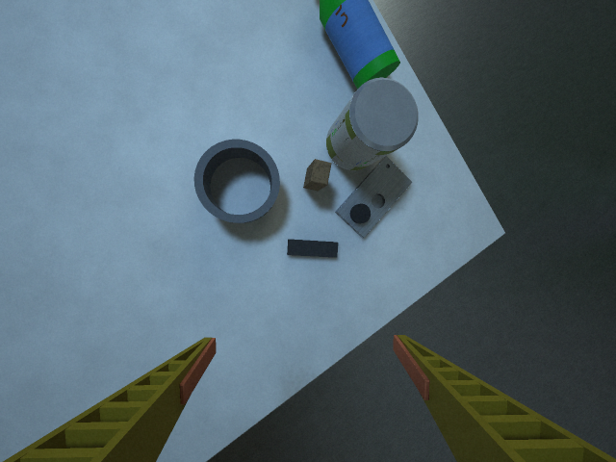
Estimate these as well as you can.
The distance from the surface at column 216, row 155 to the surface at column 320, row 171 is 12.0 cm.
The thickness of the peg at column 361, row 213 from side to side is 2.7 cm.
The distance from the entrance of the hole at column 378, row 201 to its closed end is 0.7 cm.
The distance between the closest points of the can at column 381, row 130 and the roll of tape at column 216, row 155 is 7.8 cm.
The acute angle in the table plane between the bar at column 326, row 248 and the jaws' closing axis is 4°.
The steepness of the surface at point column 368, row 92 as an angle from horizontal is 1°.
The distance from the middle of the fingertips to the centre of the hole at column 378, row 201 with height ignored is 16.9 cm.
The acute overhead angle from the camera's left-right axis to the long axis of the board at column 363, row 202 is 48°.
